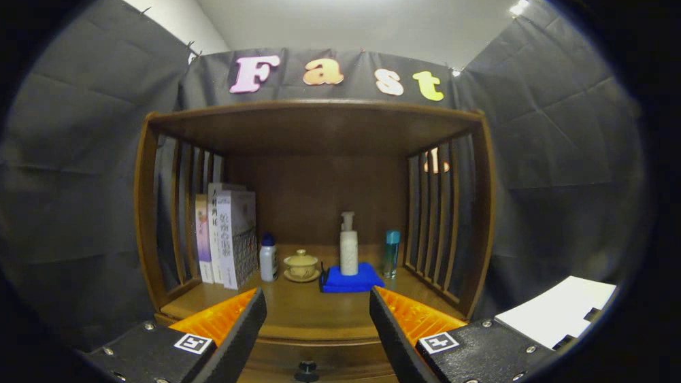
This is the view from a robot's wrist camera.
<question>Give the pixel coordinates of a wooden cabinet.</question>
<answer>(x=314, y=126)</answer>
<question>Give me the range from the camera to the blue cloth. I need it in centimetres. Digits only.</question>
<answer>46.4</answer>
<question>Estimate how far from the lens the spot at pixel (x=264, y=358) is. I need it in centimetres. Digits only.</question>
<answer>24.0</answer>
<question>What's the depth to the spot at pixel (x=254, y=83) in centimetres? Digits only.</question>
<answer>108.4</answer>
<question>Locate the teal bottle and estimate the distance from the camera (centimetres).</question>
<answer>(x=392, y=252), 52.6 cm</answer>
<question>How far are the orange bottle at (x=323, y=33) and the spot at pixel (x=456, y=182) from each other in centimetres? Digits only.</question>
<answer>No orange bottle in view.</answer>
